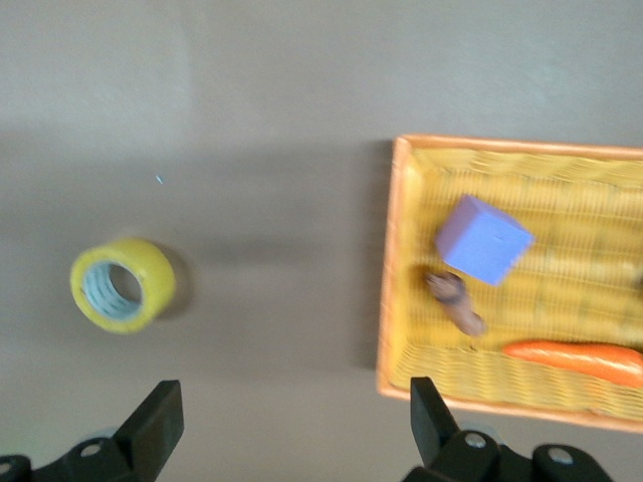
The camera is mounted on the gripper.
Of point (220, 357) and point (541, 173), which one is farther from the camera?
=> Point (220, 357)
What is the distance between the camera and point (40, 355)?
=> 56.8 cm
What's the camera's distance to point (212, 299)?
=> 50.4 cm
